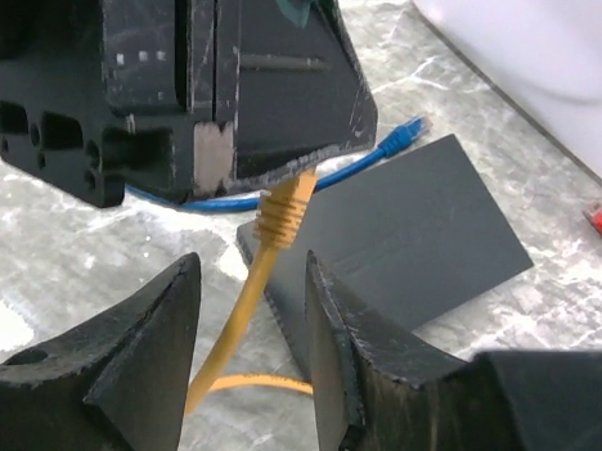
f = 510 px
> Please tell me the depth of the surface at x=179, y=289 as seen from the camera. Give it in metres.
Around 0.115 metres.
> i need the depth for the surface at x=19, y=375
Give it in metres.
Around 0.062 metres.
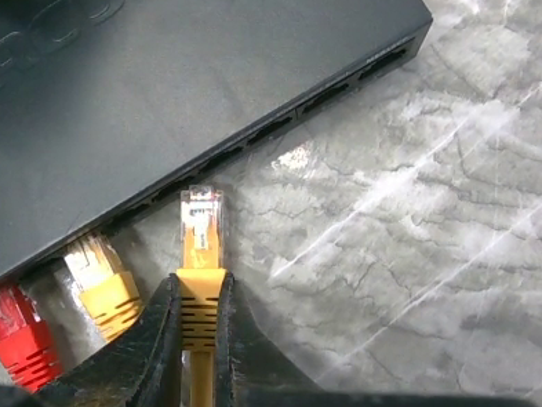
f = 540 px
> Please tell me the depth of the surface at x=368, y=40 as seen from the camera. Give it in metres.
Around 0.129 metres.
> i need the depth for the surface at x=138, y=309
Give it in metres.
Around 0.144 metres.
